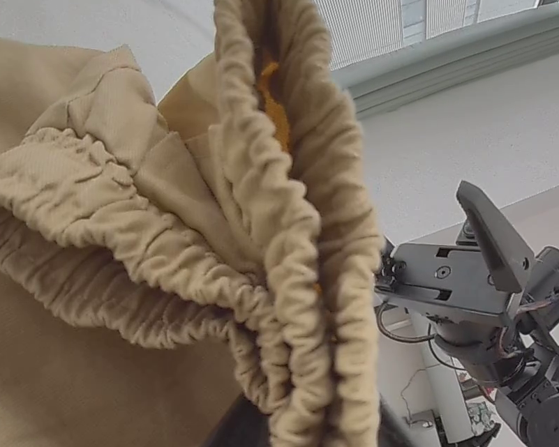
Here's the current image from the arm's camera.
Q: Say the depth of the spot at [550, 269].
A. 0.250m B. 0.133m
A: A
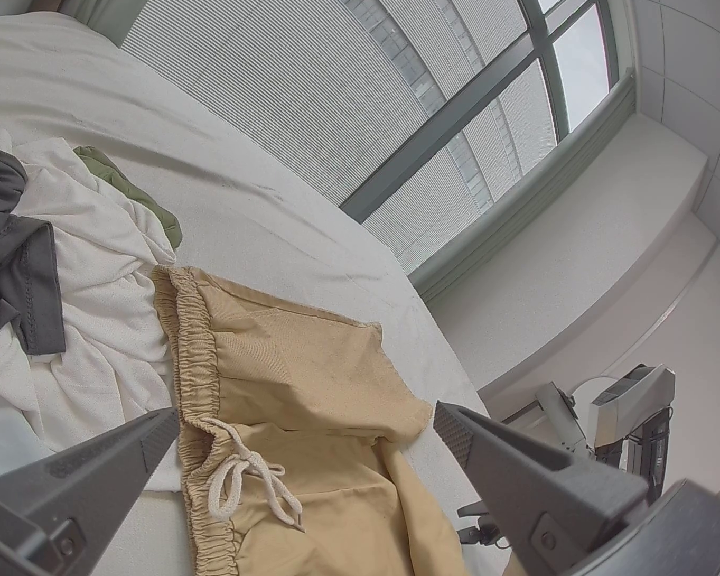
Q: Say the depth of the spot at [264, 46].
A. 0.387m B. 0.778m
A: B
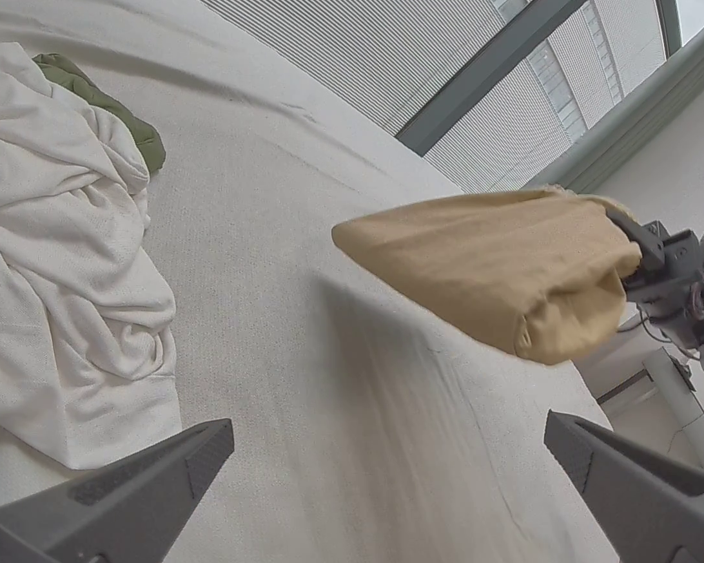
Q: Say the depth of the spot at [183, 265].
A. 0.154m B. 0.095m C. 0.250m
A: C
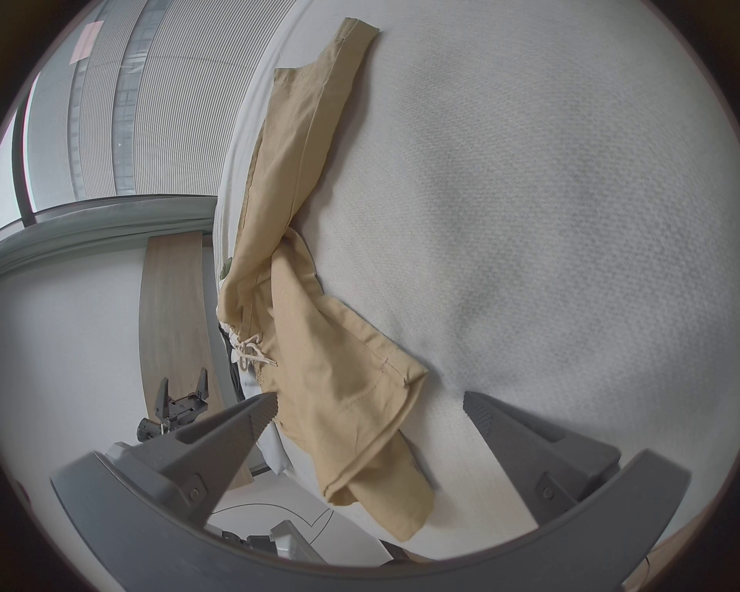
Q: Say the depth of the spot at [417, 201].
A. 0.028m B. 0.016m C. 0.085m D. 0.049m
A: C
